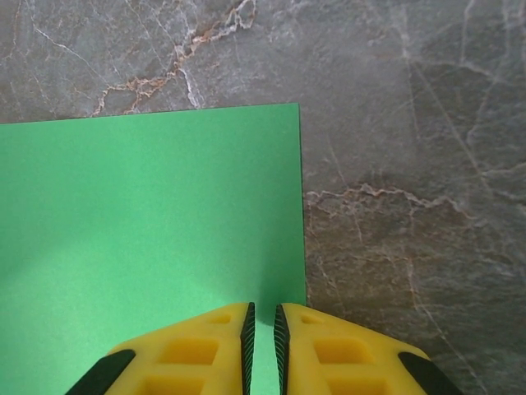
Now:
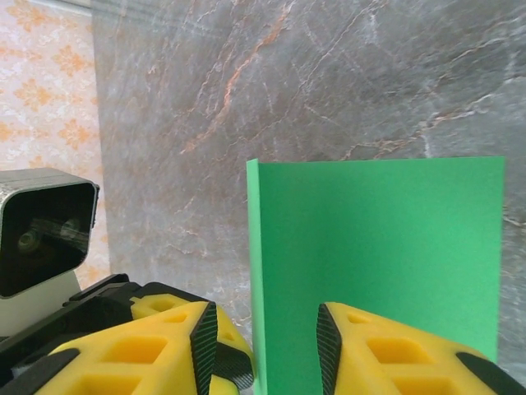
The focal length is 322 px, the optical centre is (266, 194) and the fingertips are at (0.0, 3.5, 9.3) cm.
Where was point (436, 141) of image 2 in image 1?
[198, 76]
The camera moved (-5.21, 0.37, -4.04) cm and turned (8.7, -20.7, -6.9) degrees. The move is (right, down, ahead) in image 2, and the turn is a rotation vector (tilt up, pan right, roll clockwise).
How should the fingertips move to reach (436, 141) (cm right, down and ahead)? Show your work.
Match in image 1: (198, 76)
Lens distortion: small
With the camera's turn undone = (198, 76) rotated by (-8.7, 20.7, 6.9) degrees = (327, 130)
Disparity in x = 327 − 436 = -109 px
Pixels from centre = 327 − 266 = 61 px
Depth = (focal length × move right − pixels from centre × move ahead) / disparity = (322 × (-5.21) − 61 × (-4.04)) / (-109) = (-1677.62 − (-246.44)) / (-109) = -1431.18 / (-109) = 13.1 cm
Right of the camera = (x − centre x) × depth / focal length = (436 − 266) × 13.1 / 322 = 6.9 cm
Down from the camera = (y − centre y) × depth / focal length = (141 − 194) × 13.1 / 322 = -2.2 cm
From the fingertips = (right, down, depth) − fingertips = (6.9, -2.2, 13.1) − (0.0, 3.5, 9.3) = (6.9, -5.7, 3.8) cm
Between the fingers? no
